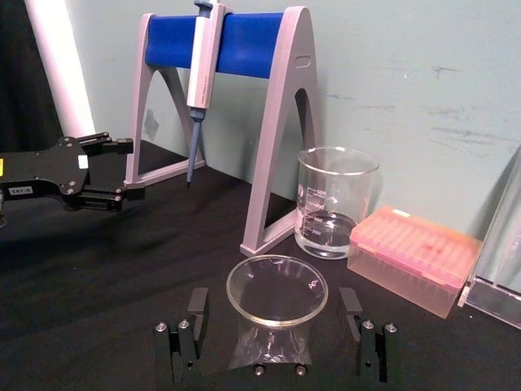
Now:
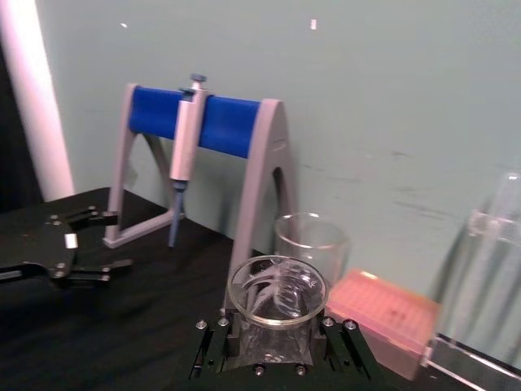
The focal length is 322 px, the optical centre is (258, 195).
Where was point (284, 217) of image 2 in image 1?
[308, 150]
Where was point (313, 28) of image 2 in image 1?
out of view
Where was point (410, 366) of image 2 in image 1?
[445, 302]
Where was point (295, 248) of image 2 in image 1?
[319, 175]
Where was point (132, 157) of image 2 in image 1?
[152, 106]
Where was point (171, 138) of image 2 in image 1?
[188, 66]
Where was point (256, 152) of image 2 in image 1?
[277, 69]
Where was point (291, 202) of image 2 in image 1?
[316, 134]
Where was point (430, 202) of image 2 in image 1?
[477, 124]
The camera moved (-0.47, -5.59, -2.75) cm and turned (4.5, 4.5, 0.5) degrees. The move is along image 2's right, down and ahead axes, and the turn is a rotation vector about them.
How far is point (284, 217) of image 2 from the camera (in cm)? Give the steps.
Match in image 1: (308, 150)
Lens distortion: small
With the camera's turn undone = (308, 150) rotated by (-4.5, -4.5, -0.5) degrees = (282, 176)
Disparity in y = 176 - 217 = -41 px
Pixels from centre = 176 - 195 = -19 px
Depth = (focal length * move down - pixels from centre * move ahead) / disparity = (322 * (-5.59) - (-19) * (-2.75)) / (-41) = (-1799.98 - 52.25) / (-41) = -1852.23 / (-41) = 45.2 cm
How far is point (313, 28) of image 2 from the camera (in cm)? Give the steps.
Match in image 1: out of view, so can't triangulate
Depth: about 39.7 cm
